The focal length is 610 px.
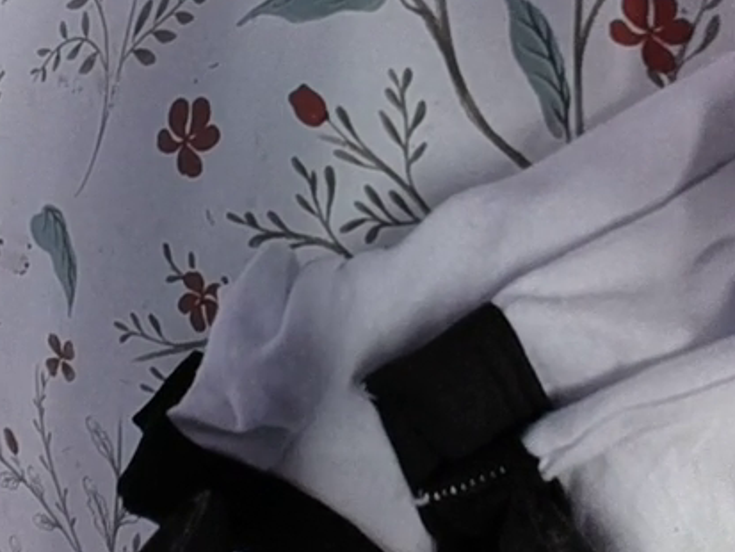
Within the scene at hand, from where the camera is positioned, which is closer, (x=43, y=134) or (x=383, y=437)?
(x=383, y=437)

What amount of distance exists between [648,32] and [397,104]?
0.158 feet

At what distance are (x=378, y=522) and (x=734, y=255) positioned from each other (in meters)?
0.07

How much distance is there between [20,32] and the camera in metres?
0.14

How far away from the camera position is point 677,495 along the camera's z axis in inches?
3.35

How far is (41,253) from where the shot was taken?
0.468 feet

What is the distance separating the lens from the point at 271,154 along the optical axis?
0.12 metres

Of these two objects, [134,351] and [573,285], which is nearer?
[573,285]

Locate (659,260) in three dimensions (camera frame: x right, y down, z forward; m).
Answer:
(0.043, -0.002, 0.084)

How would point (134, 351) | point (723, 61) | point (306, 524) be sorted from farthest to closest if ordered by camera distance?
point (134, 351) > point (306, 524) > point (723, 61)

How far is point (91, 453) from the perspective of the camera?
14.1 cm

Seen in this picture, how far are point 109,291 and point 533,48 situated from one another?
0.11 m

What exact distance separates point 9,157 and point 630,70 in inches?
6.08

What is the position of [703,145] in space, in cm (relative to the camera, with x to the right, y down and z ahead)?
(5.2, -1.9, 8.2)

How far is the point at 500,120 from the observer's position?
10.3 cm

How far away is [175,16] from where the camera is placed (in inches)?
4.91

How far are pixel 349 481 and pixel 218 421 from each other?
0.03m

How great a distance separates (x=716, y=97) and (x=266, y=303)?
7.8 centimetres

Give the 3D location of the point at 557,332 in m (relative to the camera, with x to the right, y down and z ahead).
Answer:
(0.027, 0.008, 0.085)

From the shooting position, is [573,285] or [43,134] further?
[43,134]

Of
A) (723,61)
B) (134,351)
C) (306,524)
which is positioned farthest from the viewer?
(134,351)

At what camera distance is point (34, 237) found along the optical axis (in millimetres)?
143

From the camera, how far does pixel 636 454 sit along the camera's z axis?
0.09m
